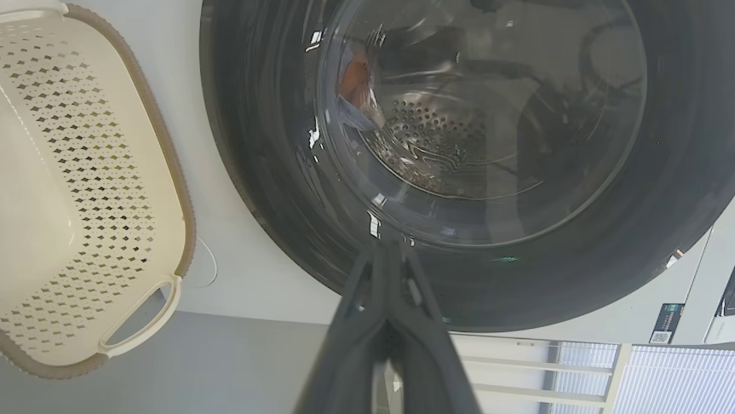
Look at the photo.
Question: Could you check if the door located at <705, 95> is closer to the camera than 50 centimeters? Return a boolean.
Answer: true

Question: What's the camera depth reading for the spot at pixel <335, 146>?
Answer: 42.8 centimeters

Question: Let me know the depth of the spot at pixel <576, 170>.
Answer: 37.2 centimeters

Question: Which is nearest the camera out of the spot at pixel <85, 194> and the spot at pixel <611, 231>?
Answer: the spot at pixel <611, 231>

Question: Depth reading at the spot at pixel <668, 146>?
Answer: 31.9 centimeters

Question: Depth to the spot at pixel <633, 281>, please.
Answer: 37.1 centimeters

